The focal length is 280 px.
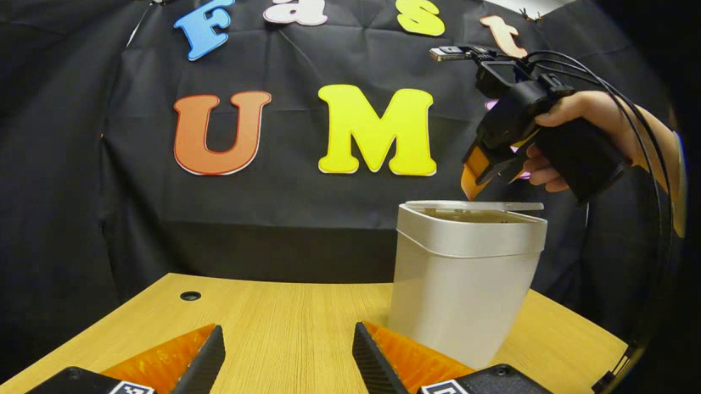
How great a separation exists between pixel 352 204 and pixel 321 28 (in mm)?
641

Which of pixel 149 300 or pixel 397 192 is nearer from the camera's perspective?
pixel 149 300

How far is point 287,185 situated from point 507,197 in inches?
26.93

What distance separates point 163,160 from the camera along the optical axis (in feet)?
1.953

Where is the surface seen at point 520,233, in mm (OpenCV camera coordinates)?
(205, 43, 274)

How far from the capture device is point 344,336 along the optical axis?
0.428 meters

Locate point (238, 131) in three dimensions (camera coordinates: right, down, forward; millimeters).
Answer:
(-289, -202, 653)

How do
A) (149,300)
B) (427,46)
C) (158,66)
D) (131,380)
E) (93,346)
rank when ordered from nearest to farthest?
(131,380), (93,346), (149,300), (158,66), (427,46)

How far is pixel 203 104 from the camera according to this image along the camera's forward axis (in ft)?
2.082

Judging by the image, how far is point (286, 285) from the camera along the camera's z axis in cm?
64.6

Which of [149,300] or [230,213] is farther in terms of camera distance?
[230,213]

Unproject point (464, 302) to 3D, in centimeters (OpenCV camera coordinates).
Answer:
(14.2, 13.5, 28.1)

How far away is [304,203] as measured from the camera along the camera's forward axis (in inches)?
26.61

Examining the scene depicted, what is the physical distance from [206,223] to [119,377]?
637mm

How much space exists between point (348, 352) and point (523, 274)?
30.2 cm

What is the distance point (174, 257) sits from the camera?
0.615 m

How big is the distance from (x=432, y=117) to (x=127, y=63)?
94.8cm

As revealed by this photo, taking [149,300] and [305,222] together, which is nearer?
[149,300]

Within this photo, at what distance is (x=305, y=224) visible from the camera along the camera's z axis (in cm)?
67.1

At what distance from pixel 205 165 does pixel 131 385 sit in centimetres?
68.0

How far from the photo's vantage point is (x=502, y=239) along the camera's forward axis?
27.4 cm

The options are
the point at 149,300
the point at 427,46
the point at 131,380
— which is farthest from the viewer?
the point at 427,46

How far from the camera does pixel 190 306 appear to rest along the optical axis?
459mm
